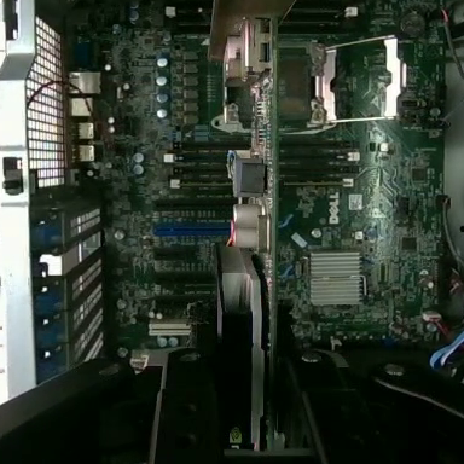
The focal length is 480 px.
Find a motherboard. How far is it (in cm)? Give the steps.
Pixel: (344, 119)
Edges: (80, 169), (441, 169)
Span in pixels = 441 - 80 = 361 px
Physical span: about 30.0 cm
Distance = focal length * physical span / span in pixels = 480 * 30.0 / 361 = 39.9 cm
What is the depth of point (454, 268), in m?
0.402
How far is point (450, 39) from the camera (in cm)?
37.3
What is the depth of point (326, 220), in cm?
39.8
